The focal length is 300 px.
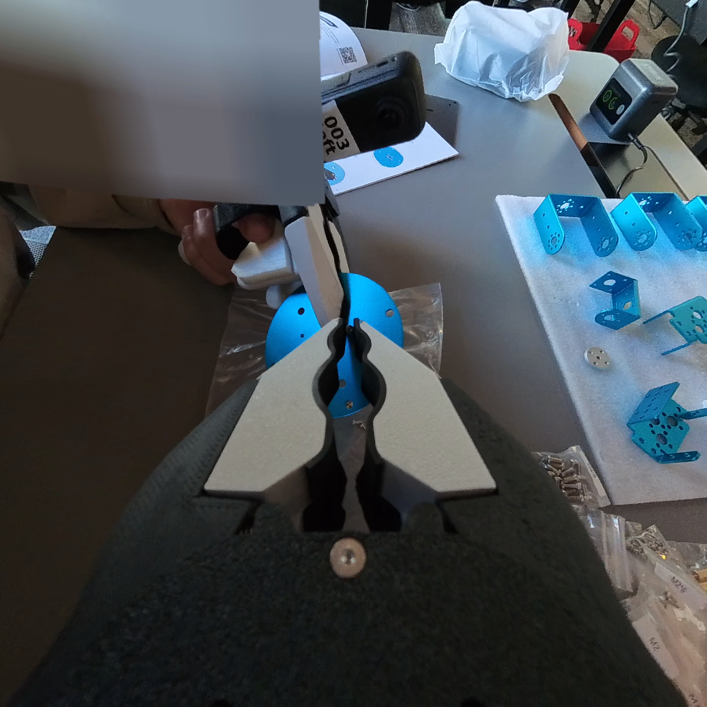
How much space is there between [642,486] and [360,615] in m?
0.273

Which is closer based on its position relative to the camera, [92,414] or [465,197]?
[92,414]

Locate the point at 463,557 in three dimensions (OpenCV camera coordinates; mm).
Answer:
(18, 34, 49)

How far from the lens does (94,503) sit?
7.19 inches

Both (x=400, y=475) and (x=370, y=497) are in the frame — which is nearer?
(x=400, y=475)

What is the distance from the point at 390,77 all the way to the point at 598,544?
0.317m

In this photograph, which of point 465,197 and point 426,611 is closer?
point 426,611

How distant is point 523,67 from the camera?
39.8 cm

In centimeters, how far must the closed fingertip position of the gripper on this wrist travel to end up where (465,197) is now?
27.3

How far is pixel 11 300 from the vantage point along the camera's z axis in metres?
0.231

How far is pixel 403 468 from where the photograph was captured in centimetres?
6.8

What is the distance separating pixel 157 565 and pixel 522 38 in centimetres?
61.8

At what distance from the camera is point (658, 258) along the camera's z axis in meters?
0.315

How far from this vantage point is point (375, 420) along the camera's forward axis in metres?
0.081

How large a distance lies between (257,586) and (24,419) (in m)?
0.255

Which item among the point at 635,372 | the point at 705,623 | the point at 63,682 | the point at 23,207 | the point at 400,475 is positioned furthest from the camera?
the point at 23,207

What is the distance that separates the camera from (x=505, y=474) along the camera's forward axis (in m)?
0.067

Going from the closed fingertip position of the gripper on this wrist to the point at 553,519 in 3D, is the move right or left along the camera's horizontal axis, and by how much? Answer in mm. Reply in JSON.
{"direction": "right", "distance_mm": 40}

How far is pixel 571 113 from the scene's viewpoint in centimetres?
43.1

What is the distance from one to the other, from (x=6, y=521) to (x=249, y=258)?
0.211 metres

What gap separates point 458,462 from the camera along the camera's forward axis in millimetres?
69

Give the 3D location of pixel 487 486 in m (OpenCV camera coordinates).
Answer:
(0.029, 0.029, 0.064)

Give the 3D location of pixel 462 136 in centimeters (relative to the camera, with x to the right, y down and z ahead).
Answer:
(14.1, -28.0, 38.2)

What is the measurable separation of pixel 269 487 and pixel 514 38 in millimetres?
598

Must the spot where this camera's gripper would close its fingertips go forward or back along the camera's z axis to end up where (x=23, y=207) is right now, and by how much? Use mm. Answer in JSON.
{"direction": "forward", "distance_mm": 164}

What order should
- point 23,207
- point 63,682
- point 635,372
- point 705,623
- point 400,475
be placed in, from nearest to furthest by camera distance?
1. point 63,682
2. point 400,475
3. point 705,623
4. point 635,372
5. point 23,207

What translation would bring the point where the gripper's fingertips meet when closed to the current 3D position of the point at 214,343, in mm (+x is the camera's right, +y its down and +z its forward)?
(-109, 7, 82)
